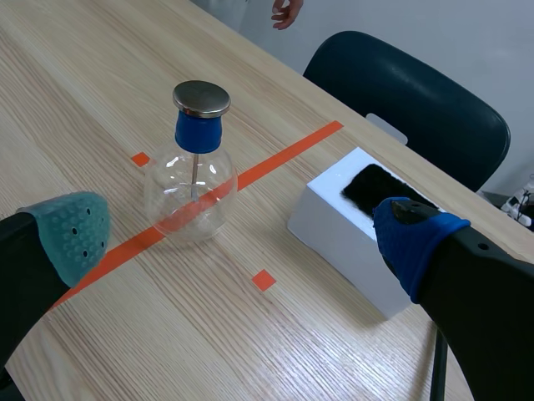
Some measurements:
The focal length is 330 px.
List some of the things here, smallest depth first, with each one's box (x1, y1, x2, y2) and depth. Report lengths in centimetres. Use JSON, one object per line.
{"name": "clear glass bottle", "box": [144, 81, 237, 241], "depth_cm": 29.7}
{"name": "white box", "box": [288, 148, 411, 318], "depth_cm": 35.4}
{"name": "dark plastic chair", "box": [304, 32, 511, 191], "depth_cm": 65.0}

